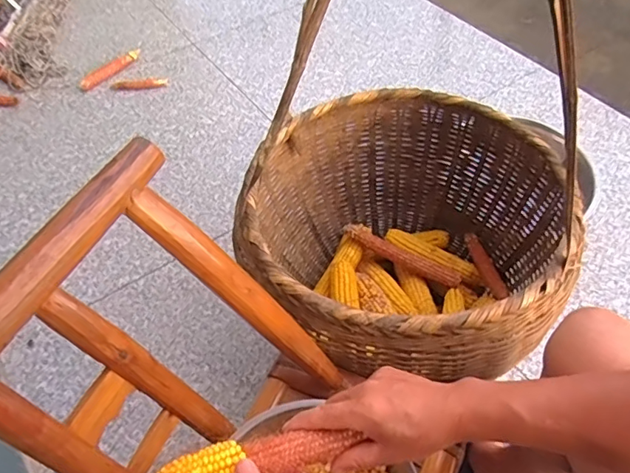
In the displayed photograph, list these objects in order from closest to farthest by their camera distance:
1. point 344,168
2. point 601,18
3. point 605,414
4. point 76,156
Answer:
point 605,414
point 344,168
point 76,156
point 601,18

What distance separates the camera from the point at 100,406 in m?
0.459

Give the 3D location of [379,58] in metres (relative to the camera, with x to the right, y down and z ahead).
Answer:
(0.208, -0.573, 1.652)

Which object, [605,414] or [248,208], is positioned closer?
[605,414]

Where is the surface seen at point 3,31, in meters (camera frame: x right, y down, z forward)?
(-0.983, -0.649, 1.700)

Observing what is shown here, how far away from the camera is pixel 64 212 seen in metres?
0.428

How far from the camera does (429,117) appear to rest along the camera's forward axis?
0.992 meters

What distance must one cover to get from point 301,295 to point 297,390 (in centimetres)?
12.4

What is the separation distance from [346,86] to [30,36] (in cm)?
103.7

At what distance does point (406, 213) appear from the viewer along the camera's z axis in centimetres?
112.5

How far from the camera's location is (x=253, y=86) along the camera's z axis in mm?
1593

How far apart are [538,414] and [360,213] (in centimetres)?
73.9

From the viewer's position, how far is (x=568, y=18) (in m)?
0.514

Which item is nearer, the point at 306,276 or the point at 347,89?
the point at 306,276

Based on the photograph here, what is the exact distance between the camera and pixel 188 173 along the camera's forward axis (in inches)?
54.30

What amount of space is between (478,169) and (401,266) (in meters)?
0.247

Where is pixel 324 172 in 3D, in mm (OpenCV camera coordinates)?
(20, -130, 1053)

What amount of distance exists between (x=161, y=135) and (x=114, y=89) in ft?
0.945

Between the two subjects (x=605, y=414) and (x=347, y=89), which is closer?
(x=605, y=414)

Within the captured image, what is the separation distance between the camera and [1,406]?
1.264 feet

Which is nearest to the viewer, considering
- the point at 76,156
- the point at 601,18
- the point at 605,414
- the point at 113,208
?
the point at 605,414

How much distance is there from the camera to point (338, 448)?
1.547ft

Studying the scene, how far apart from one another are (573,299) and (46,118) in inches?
59.11
